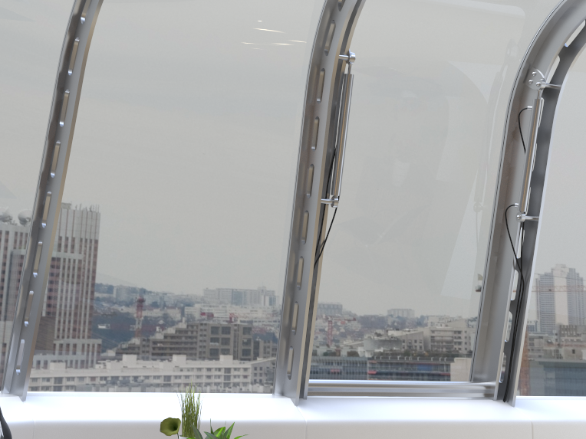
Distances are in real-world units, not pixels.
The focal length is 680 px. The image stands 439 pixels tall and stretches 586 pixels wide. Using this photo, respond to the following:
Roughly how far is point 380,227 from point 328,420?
131 cm

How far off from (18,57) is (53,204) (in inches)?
32.8

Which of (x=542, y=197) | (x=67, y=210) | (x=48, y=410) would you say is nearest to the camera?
(x=48, y=410)

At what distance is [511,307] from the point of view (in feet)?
15.7

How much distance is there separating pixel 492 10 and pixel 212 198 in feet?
6.92

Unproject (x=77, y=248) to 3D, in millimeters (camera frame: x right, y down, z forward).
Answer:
(-1307, 177, 4089)

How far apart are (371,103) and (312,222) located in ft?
3.03

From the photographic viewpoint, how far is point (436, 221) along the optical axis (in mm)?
4715

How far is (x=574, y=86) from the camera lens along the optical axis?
4.80 meters

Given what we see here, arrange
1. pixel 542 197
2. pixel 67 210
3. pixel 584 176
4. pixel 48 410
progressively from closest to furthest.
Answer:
1. pixel 48 410
2. pixel 67 210
3. pixel 542 197
4. pixel 584 176

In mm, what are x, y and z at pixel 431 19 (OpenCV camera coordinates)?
(867, -1255, 4284)

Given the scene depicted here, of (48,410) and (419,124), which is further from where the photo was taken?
(419,124)

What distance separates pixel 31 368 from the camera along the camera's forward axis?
151 inches

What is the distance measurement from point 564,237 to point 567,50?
137cm

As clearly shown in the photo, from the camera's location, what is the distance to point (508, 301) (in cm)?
469

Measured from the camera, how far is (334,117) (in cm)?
419

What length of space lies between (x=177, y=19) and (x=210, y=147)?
0.79 m

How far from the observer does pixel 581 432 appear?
4.60 metres

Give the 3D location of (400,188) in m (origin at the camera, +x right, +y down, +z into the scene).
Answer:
(0.72, -0.21, 4.61)

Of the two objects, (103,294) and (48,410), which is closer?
(48,410)

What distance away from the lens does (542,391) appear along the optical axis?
16.9 feet

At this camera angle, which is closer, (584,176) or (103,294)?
(103,294)

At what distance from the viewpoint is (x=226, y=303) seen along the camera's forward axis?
4.39m
